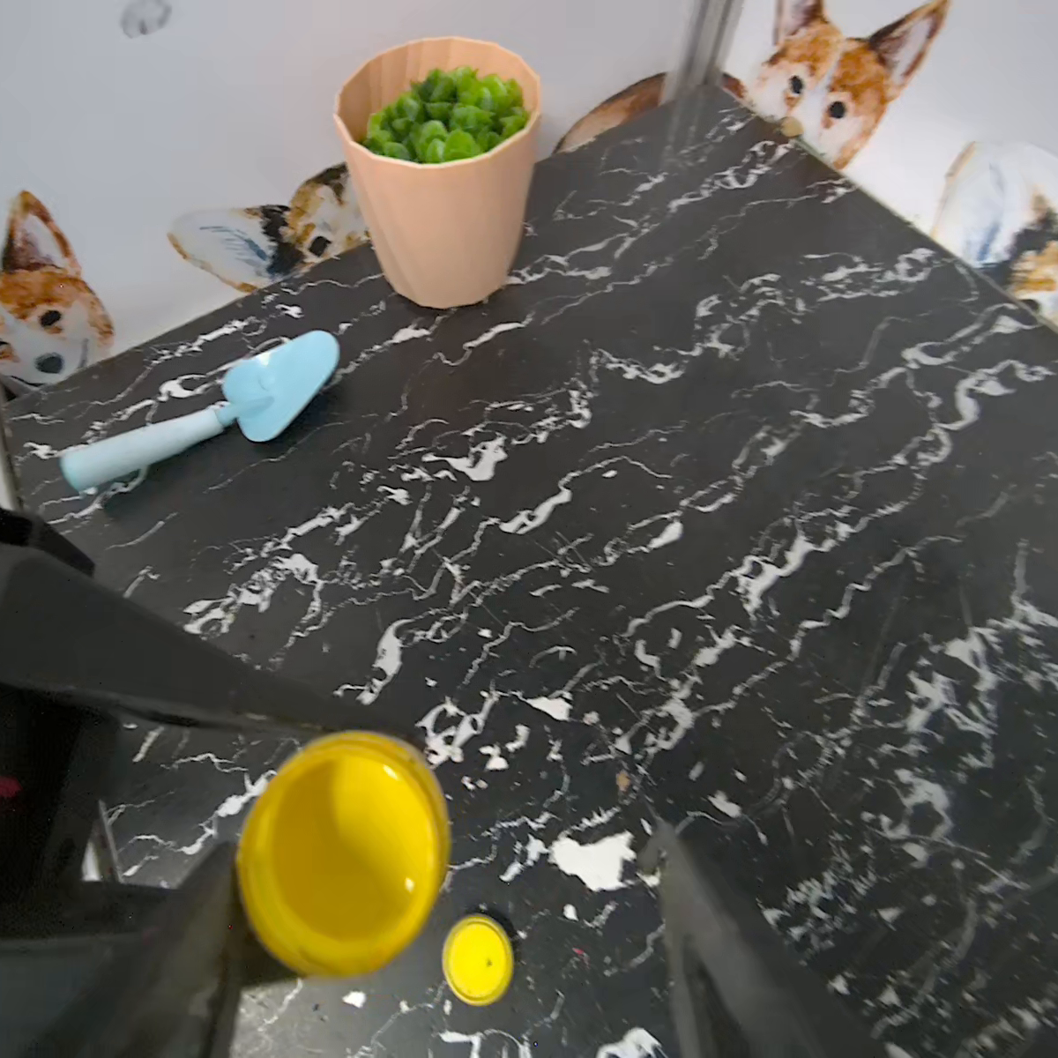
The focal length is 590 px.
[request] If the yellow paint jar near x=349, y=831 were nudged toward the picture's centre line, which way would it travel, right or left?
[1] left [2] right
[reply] 2
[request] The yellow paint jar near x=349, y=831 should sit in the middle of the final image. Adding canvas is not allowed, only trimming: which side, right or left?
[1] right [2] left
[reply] 1
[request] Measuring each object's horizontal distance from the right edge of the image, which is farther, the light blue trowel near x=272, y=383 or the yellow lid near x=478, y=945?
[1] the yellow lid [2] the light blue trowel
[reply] 2
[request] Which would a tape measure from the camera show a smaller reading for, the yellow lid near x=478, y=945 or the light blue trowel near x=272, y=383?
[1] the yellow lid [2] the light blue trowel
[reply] 1
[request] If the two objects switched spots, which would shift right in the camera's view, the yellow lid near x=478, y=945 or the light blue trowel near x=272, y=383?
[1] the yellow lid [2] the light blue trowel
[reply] 2
